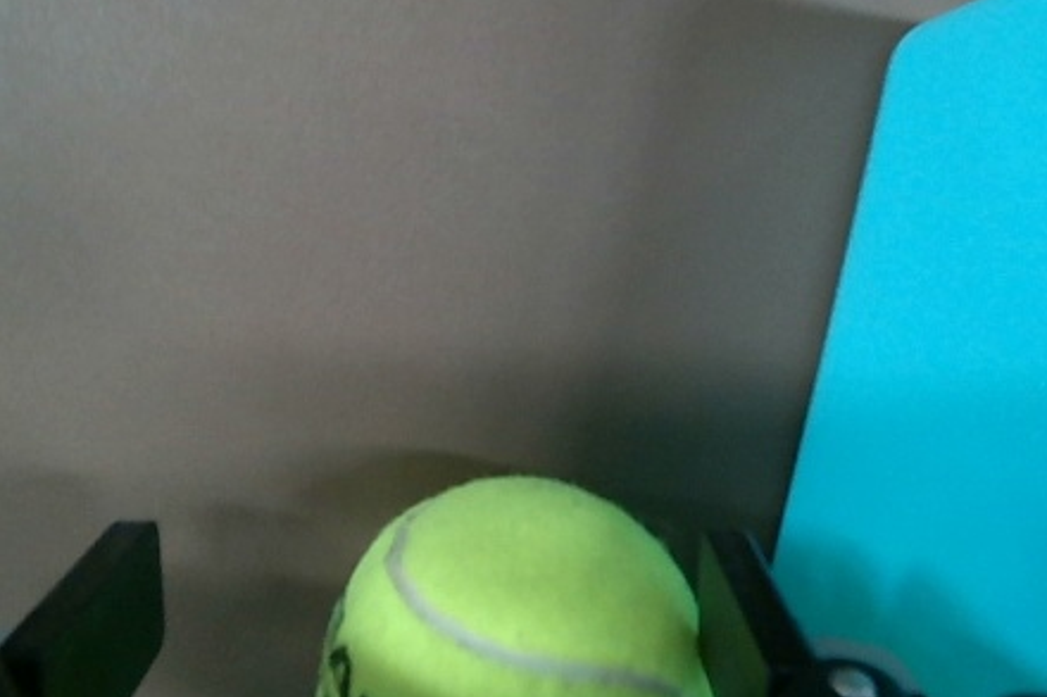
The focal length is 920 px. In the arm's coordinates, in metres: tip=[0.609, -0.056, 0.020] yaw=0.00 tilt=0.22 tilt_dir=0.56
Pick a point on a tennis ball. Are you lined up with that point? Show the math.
Tennis ball: at (522, 626)
Going straight down, the gripper lands at: (437, 550)
Gap right in the image ≈ 0.007 m
Gap up in the image ≈ 0.001 m
Image right, in the arm's axes = (cos(yaw), sin(yaw)) = (cos(0.00), sin(0.00)) = (1.000, 0.000)
Image up, in the arm's axes = (-sin(yaw), cos(yaw)) = (0.000, 1.000)
Move = gap right * image right + gap up * image up = 0.007 * (1.000, 0.000) + 0.001 * (0.000, 1.000) = (0.007, 0.001) m
Goal = tip + move = (0.609, -0.056) + (0.007, 0.001) = (0.616, -0.055) m
Distance to move = sqrt(0.007^2 + 0.001^2) = 0.007 m
Lined up (within 0.02 m)? 0.007 < 0.02, so yes
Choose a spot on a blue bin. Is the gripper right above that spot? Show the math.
Blue bin: at (1029, 358)
Going straight down, the gripper lands at: (437, 550)
Gap right in the image ≈ 0.084 m
Gap up in the image ≈ 0.037 m
Image right, in the arm's axes = (cos(yaw), sin(yaw)) = (cos(0.00), sin(0.00)) = (1.000, 0.000)
Image up, in the arm's axes = (-sin(yaw), cos(yaw)) = (0.000, 1.000)
Move = gap right * image right + gap up * image up = 0.084 * (1.000, 0.000) + 0.037 * (0.000, 1.000) = (0.084, 0.037) m
Goal = tip + move = (0.609, -0.056) + (0.084, 0.037) = (0.693, -0.019) m
Distance to move = sqrt(0.084^2 + 0.037^2) = 0.092 m
Lined up (within 0.02 m)? 0.092 >= 0.02, so no
